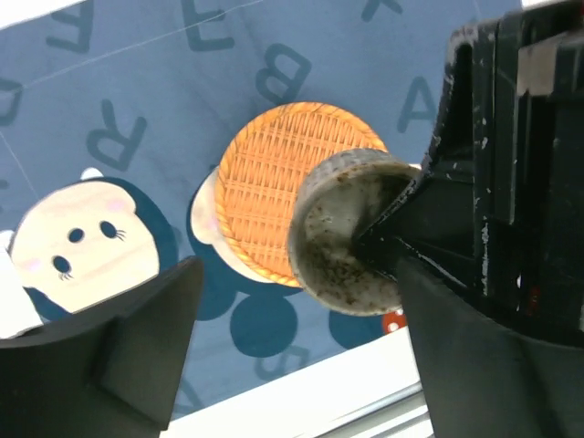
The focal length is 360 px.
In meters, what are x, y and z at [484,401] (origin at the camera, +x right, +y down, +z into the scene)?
(0.042, 0.041, 0.079)

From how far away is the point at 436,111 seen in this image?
369 millimetres

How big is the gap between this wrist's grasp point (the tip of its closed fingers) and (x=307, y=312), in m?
0.244

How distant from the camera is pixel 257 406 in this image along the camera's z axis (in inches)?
15.24

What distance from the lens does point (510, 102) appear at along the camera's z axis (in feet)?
0.249

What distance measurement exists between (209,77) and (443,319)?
0.319 metres

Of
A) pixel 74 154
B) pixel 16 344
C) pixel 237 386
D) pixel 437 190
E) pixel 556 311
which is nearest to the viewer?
pixel 16 344

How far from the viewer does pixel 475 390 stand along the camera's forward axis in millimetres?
82

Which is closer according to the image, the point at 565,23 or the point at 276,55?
the point at 565,23

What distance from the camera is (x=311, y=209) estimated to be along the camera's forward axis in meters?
0.141

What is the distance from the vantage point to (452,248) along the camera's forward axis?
124mm

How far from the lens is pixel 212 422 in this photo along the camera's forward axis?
1.258 ft

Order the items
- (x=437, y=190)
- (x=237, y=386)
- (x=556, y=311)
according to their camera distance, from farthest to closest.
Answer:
(x=237, y=386), (x=437, y=190), (x=556, y=311)

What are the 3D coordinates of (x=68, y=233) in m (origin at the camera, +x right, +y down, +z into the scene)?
(-0.222, 0.013, 0.344)

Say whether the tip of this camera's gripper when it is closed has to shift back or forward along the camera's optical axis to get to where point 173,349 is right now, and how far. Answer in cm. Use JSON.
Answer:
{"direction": "back", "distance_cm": 3.3}

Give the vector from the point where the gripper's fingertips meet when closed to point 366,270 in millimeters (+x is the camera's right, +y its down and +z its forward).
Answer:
(32, 5, 18)

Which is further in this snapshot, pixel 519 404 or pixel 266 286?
pixel 266 286

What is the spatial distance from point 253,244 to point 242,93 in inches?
5.80

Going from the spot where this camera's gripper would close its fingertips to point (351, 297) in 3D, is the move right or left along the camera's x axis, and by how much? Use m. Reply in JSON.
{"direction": "right", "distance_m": 0.024}

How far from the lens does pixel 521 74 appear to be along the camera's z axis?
0.071 metres

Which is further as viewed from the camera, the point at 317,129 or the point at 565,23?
the point at 317,129

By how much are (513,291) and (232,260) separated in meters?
0.290

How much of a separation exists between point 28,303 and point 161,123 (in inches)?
8.69

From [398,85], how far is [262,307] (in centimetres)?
26.9

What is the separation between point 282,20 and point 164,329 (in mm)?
327

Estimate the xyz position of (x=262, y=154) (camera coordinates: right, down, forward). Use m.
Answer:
(-0.033, -0.063, 0.344)

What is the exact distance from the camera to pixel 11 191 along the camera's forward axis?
13.17 inches
